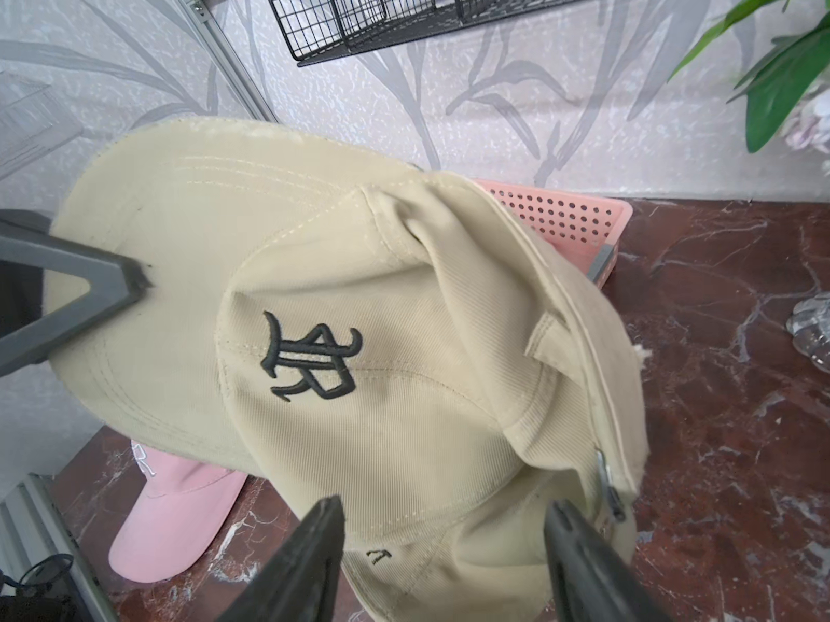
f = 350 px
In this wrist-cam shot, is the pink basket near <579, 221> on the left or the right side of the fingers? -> Pretty sure it's right.
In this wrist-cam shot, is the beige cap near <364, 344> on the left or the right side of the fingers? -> Pretty sure it's left.
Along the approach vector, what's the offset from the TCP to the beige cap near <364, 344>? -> 64 millimetres from the fingertips.
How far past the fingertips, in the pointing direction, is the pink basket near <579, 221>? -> Roughly 385 millimetres ahead of the tips.
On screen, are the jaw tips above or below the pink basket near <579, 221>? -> The jaw tips appear below the pink basket near <579, 221> in the picture.
